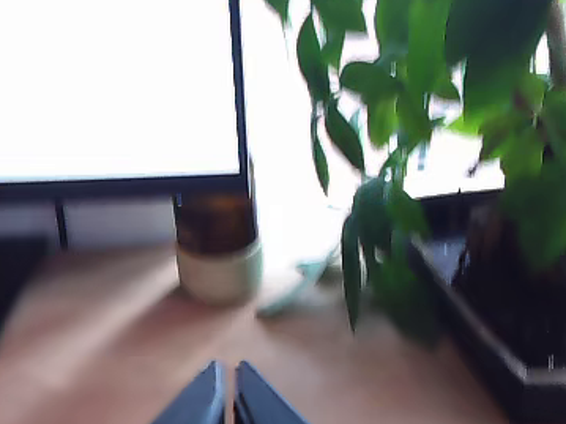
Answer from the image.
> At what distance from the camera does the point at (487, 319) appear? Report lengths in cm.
44.9 centimetres
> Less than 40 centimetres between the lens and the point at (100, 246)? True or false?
False
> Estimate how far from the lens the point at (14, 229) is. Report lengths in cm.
58.8 centimetres
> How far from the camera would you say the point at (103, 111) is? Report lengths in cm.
41.2 centimetres
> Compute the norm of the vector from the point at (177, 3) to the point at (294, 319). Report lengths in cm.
22.1 centimetres
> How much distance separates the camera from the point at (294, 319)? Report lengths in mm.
489 millimetres
